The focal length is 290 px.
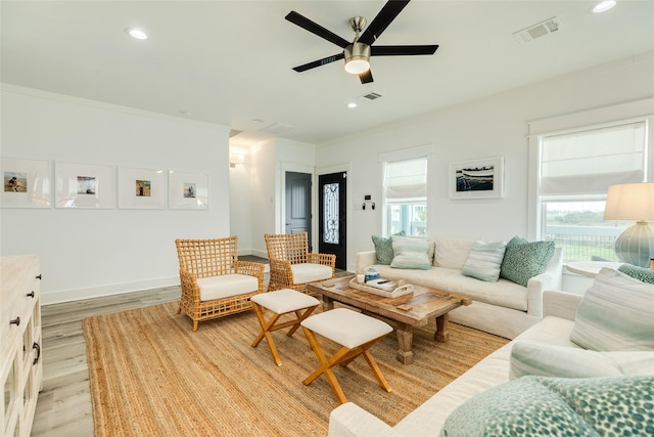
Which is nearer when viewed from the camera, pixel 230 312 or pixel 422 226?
pixel 230 312

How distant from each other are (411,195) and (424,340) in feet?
8.54

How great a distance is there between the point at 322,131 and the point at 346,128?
489 mm

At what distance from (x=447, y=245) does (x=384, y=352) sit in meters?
1.91

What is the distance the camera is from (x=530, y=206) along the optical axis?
3.52 meters

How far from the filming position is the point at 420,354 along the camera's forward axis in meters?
2.41

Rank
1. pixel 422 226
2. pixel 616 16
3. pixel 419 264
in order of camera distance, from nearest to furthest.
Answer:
pixel 616 16
pixel 419 264
pixel 422 226

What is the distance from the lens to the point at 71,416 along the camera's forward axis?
5.59 ft

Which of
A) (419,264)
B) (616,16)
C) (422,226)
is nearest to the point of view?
(616,16)

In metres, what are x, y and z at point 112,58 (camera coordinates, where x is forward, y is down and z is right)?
(2.89, -1.58, -2.12)

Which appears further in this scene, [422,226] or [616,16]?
[422,226]

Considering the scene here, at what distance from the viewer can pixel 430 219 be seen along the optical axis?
4480 mm

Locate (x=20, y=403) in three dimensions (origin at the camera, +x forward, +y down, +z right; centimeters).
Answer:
(127, 80, -133)

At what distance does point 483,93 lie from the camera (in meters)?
3.74

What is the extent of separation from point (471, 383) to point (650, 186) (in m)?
2.20

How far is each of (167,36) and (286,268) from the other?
255cm

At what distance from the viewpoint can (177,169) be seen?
15.3 ft

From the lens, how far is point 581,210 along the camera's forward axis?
3279mm

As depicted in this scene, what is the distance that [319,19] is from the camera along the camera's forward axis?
2330mm

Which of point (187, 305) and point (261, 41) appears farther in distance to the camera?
point (187, 305)

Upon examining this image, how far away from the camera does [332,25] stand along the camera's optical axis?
94.0 inches

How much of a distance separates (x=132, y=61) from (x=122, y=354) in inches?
109

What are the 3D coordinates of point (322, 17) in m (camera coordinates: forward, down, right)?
(2.30, -1.58, -0.04)
